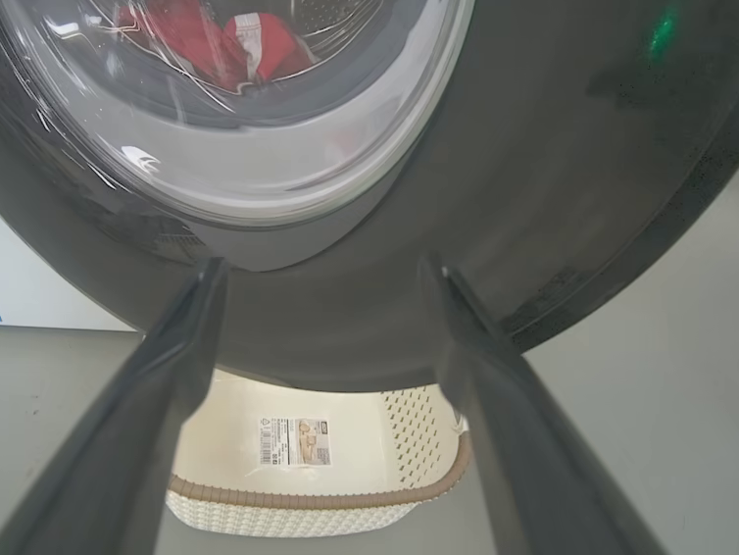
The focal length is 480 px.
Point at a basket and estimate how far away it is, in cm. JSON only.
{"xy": [389, 435], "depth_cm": 57.5}
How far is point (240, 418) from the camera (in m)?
0.57
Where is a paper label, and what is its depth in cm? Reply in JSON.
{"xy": [294, 438], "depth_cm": 55.9}
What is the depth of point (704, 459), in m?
0.65
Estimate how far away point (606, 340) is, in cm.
79.4
